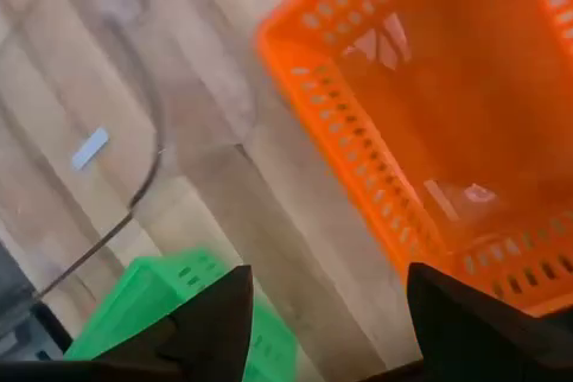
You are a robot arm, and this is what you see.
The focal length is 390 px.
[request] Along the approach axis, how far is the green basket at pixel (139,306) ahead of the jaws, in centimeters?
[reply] 9.8 cm
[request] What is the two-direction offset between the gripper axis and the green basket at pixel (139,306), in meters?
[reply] 0.106 m left, then 0.075 m down
